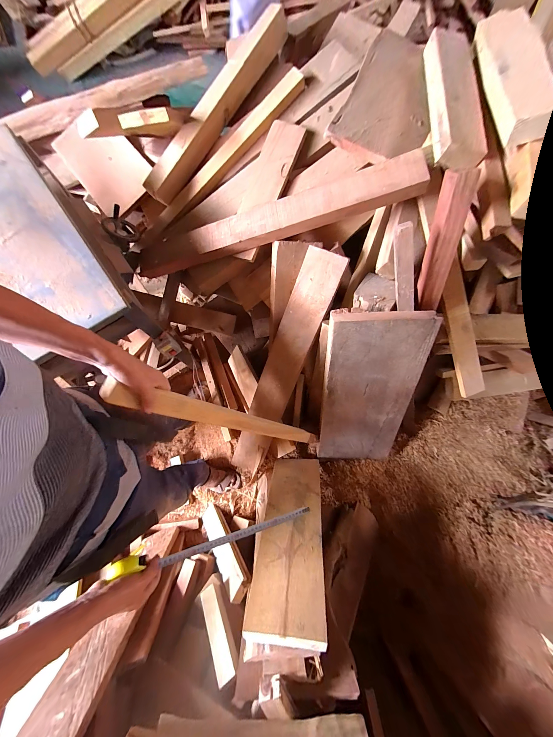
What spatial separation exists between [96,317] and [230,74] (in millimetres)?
1033

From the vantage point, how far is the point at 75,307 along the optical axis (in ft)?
2.10

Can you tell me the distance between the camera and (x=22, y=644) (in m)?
0.33

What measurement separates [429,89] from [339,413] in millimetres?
1077

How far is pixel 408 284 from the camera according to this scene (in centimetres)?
71.7

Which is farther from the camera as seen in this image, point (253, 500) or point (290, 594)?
point (253, 500)

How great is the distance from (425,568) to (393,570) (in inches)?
5.15

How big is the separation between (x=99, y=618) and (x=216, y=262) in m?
0.92

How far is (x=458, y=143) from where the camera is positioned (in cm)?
62.8

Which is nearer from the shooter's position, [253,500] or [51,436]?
[51,436]

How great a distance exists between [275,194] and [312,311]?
44.0 cm

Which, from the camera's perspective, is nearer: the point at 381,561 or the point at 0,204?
the point at 0,204

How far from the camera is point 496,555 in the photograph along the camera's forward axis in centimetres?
89.3

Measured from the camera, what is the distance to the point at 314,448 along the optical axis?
1.18 m

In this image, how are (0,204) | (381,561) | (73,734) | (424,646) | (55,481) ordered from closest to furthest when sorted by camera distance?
(55,481) → (73,734) → (0,204) → (424,646) → (381,561)

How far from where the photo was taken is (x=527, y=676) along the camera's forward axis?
2.372 ft

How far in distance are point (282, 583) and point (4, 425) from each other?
0.78 m

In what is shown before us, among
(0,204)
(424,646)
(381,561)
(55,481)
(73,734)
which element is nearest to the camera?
(55,481)

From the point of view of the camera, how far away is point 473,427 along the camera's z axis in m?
1.14

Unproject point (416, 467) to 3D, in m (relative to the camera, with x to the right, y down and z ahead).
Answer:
(0.656, 0.463, 1.140)

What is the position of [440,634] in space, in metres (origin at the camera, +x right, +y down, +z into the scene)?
(0.599, 0.972, 0.889)

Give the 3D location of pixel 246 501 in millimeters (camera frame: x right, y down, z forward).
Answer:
(-137, 605, 1105)

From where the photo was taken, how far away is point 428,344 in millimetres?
774
